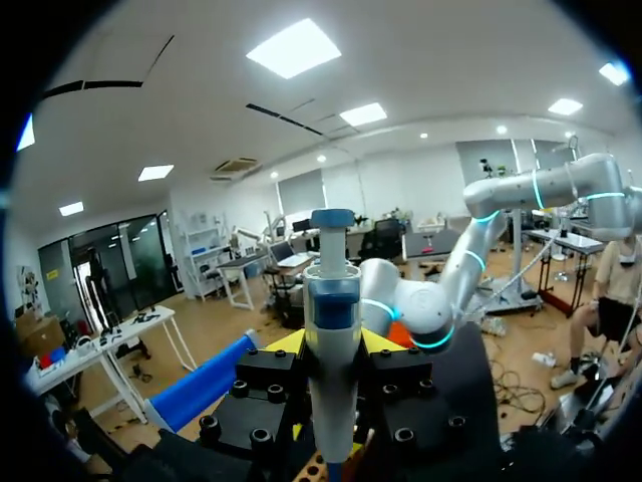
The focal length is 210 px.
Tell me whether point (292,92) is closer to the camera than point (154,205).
yes
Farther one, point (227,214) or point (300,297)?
point (227,214)
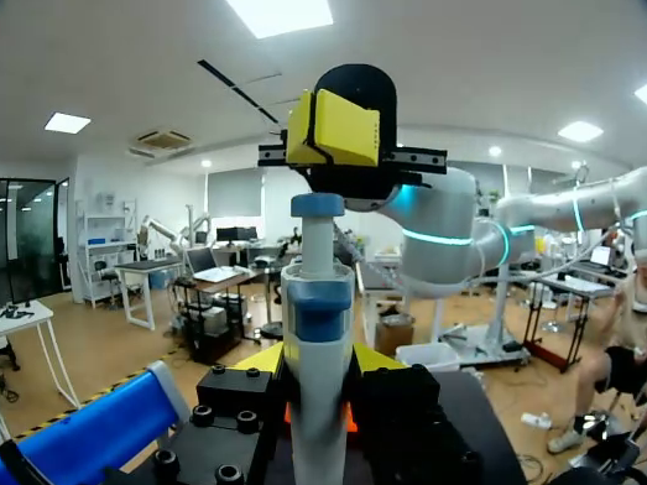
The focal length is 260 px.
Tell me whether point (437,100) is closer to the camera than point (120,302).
yes
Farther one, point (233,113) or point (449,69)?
point (233,113)
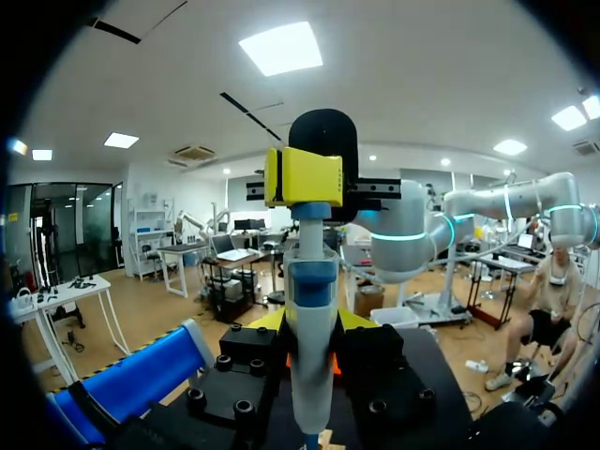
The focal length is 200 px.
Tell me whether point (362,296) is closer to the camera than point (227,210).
yes
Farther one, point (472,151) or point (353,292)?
point (472,151)
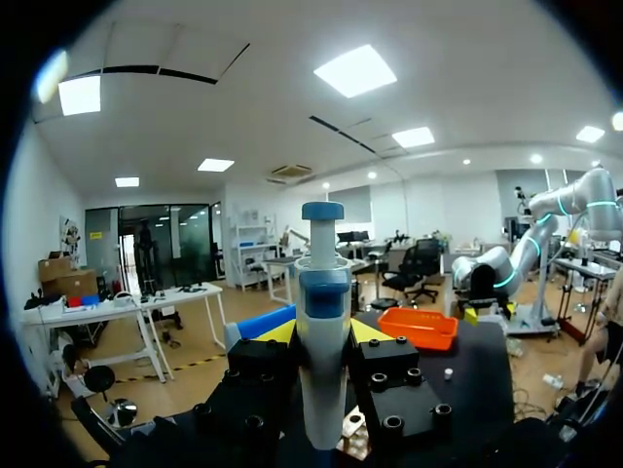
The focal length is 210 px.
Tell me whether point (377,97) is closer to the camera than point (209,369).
no
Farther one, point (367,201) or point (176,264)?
point (367,201)
